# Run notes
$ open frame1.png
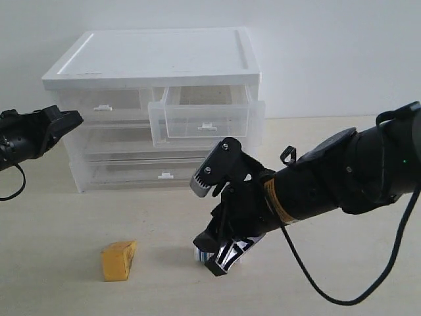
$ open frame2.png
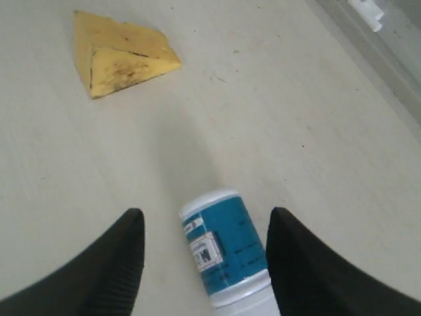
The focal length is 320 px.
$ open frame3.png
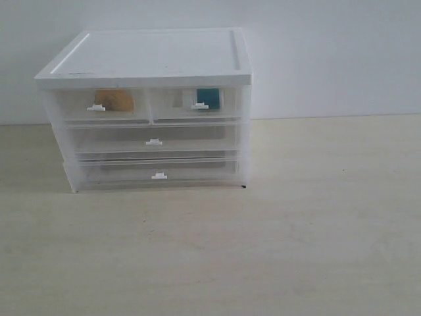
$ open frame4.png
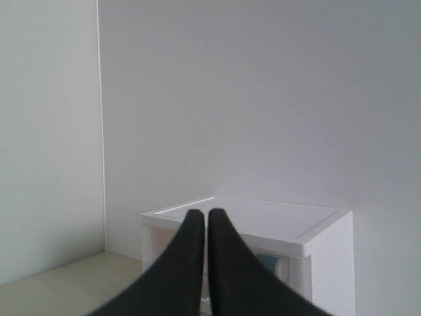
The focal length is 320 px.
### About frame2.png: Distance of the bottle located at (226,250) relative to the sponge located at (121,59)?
133 millimeters

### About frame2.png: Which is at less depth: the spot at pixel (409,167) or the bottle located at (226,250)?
The bottle located at (226,250)

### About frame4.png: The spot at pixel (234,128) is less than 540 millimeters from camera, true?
Nope

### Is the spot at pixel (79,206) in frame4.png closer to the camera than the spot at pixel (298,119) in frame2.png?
Nope

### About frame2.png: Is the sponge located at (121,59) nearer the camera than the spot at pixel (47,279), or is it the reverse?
The spot at pixel (47,279)

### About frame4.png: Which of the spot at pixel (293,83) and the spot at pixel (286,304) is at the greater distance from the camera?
The spot at pixel (293,83)

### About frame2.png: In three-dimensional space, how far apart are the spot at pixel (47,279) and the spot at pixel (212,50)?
209 millimeters

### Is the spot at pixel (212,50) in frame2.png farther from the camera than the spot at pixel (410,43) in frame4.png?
Nope

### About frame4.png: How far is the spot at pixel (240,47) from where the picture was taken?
768 millimeters

